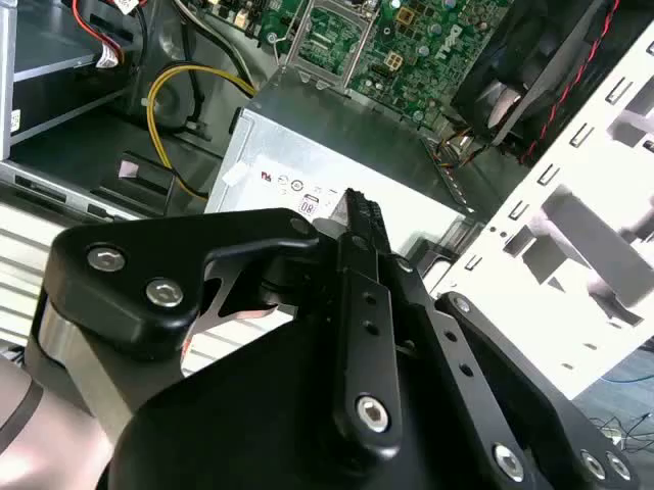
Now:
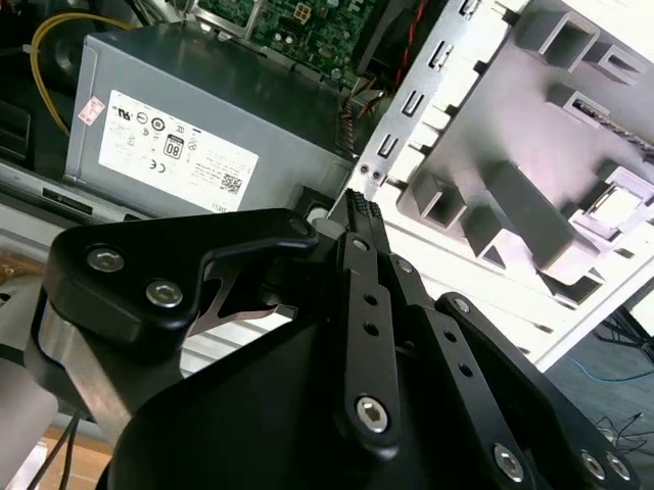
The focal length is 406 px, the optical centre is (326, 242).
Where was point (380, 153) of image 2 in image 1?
[510, 216]
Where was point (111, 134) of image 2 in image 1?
[251, 193]
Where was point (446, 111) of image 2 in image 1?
hidden
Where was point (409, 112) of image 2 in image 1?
[543, 182]
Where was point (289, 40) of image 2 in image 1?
[379, 85]
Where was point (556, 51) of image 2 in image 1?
hidden
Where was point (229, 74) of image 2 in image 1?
[345, 129]
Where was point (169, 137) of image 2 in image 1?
[305, 196]
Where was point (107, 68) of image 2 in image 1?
[257, 136]
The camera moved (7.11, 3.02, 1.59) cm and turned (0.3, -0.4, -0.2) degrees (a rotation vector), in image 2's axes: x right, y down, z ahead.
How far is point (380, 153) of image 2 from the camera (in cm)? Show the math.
Same point in image 1: (510, 216)
Lens distortion: small
Without the rotation = (510, 216) rotated by (-0.3, 0.4, 0.2) degrees = (513, 219)
Disparity in x = 513 - 380 = 133 px
Pixels from centre = 513 - 326 = 187 px
Depth = (focal length · move right - pixels from centre · move ahead) / disparity = (406 · 7.11 - 187 · 1.59) / 133 = (2886.66 - 297.33) / 133 = 2589.33 / 133 = 19.5 cm
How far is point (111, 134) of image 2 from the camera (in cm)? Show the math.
Same point in image 1: (251, 193)
Lens distortion: small
Without the rotation = (251, 193) rotated by (-0.3, 0.4, 0.2) degrees = (254, 195)
Disparity in x = 254 - 111 = 143 px
Pixels from centre = 254 - 326 = -72 px
Depth = (focal length · move right - pixels from centre · move ahead) / disparity = (406 · 7.11 - (-72) · 1.59) / 143 = (2886.66 - (-114.48)) / 143 = 3001.14 / 143 = 21.0 cm
